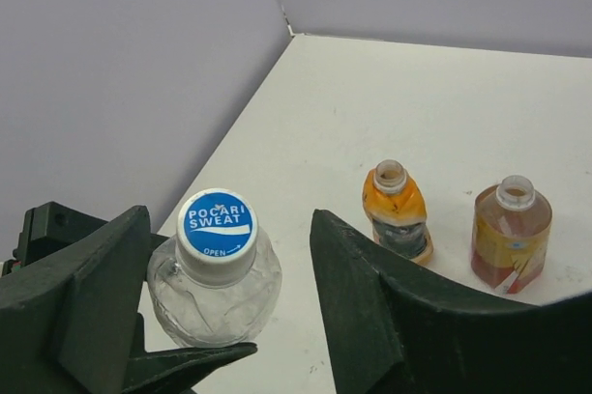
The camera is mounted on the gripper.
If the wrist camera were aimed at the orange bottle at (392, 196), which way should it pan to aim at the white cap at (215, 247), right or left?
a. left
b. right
a
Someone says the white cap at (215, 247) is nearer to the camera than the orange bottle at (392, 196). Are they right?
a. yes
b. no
a
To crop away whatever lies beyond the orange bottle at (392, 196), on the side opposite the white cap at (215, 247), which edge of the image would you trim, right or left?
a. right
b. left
a
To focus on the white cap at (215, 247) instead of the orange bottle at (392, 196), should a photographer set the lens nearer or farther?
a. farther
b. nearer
b
